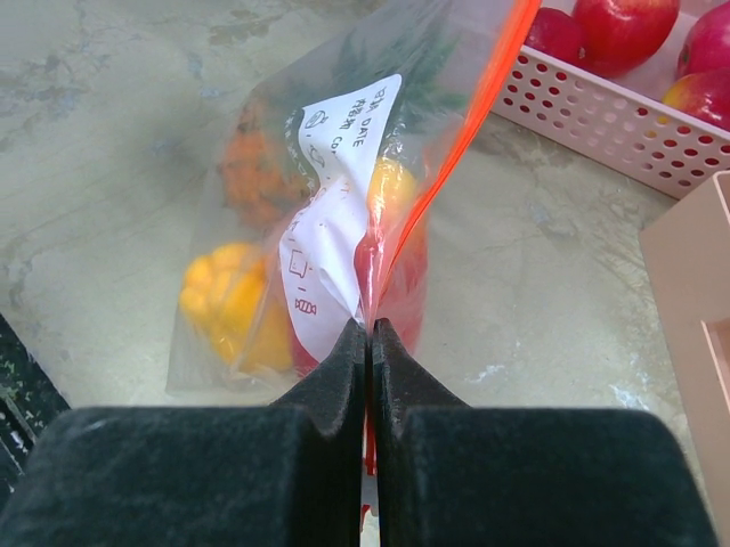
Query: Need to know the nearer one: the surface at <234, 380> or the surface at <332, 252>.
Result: the surface at <332, 252>
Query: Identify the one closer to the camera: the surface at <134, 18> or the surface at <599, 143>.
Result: the surface at <599, 143>
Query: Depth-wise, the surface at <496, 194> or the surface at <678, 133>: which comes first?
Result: the surface at <678, 133>
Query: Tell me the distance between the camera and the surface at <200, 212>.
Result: 37.0 cm
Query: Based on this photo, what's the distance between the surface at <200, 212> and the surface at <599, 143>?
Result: 32.6 cm
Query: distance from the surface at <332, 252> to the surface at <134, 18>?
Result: 45.0 cm
